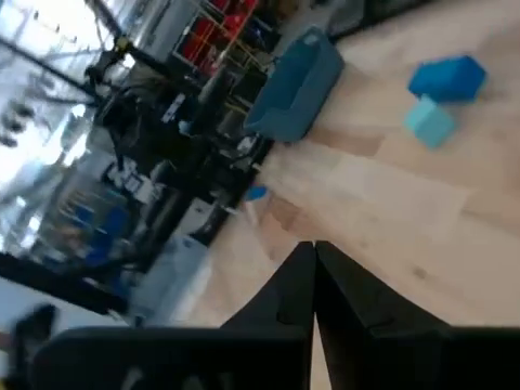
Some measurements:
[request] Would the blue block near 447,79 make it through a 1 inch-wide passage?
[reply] No.
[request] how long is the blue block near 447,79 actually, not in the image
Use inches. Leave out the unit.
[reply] 2.7
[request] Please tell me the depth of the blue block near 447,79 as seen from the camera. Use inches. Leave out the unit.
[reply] 11.8
